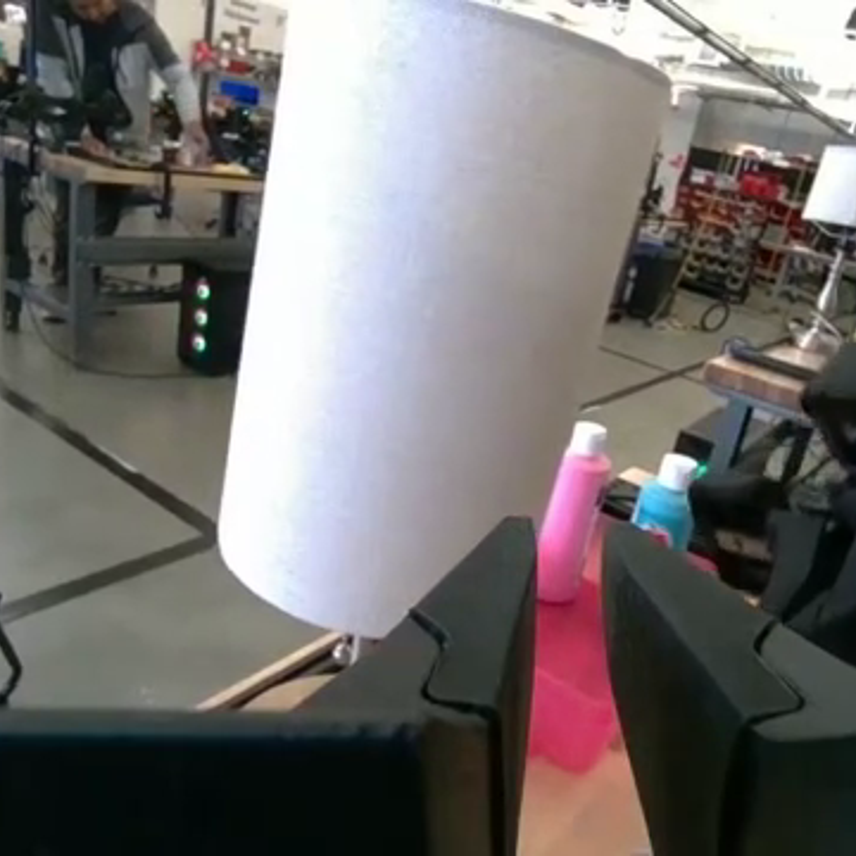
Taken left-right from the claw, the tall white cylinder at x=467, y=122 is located 2 cm to the left.
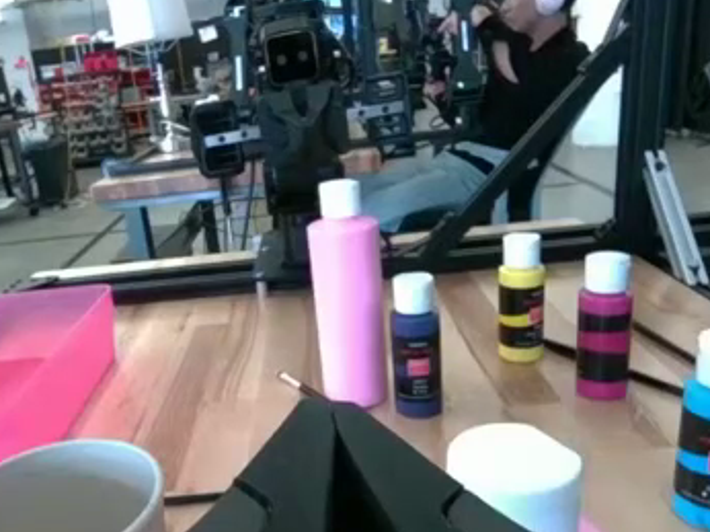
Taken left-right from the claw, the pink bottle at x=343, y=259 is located 4 cm to the right.
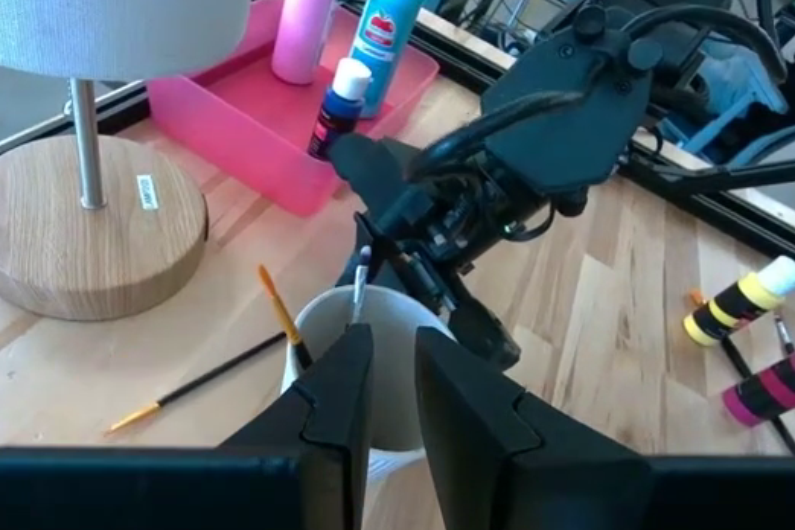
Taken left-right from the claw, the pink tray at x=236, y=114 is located 10 cm to the left.
